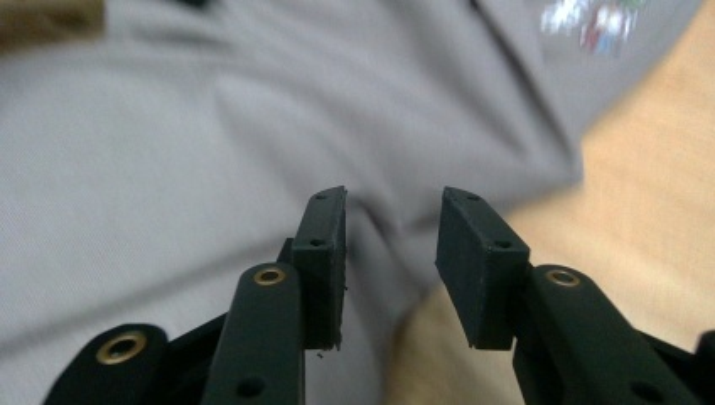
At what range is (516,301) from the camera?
73 millimetres

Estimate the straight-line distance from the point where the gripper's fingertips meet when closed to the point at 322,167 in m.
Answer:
0.038

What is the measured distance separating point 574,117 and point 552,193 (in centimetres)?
4.0

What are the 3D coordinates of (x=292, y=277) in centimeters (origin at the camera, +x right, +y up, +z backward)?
(-1.2, -1.4, -7.0)

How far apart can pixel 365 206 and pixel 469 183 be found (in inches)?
1.49

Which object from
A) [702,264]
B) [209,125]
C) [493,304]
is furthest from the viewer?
[209,125]

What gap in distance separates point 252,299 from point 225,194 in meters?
0.079

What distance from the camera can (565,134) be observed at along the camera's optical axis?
14.6 cm

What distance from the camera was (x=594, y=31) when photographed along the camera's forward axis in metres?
0.176

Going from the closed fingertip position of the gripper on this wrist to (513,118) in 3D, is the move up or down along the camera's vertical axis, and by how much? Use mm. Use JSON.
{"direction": "up", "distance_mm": 41}

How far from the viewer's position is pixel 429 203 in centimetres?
12.5

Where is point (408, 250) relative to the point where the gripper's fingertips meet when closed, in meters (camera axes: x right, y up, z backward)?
(0.008, -0.007, -0.004)

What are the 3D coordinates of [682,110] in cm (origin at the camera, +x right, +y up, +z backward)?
(13.8, 3.9, -15.4)

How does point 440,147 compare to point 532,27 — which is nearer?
point 440,147

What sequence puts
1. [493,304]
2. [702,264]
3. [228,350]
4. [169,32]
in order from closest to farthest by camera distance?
[228,350] → [493,304] → [702,264] → [169,32]

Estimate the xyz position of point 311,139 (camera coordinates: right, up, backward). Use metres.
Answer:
(-0.017, 0.025, -0.141)

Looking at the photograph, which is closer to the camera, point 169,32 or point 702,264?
point 702,264

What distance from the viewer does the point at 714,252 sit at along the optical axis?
12.6cm

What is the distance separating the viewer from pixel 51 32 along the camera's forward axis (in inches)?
7.46

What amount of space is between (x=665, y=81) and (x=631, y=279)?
9.9 cm

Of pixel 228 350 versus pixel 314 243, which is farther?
pixel 314 243

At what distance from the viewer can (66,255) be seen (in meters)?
0.124

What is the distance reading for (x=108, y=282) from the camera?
11.7 centimetres

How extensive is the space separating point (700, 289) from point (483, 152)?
0.273 feet

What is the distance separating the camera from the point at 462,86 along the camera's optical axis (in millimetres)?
153

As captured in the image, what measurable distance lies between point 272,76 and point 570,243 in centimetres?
13.8

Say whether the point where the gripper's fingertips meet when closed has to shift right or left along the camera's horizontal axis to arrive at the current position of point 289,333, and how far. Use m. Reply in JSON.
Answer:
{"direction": "left", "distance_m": 0.019}
